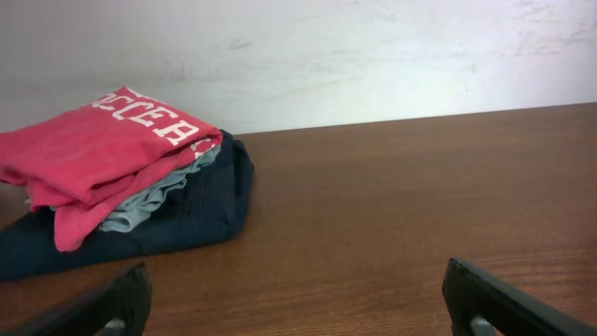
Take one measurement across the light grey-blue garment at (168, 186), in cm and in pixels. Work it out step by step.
True size ≈ 17.8 cm
Opposite edges: (105, 231), (218, 151)
Size in pixels = √((218 − 105)² + (231 − 151)²) = 138 px
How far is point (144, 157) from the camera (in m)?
0.329
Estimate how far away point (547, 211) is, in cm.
36.6
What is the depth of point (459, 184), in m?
0.426
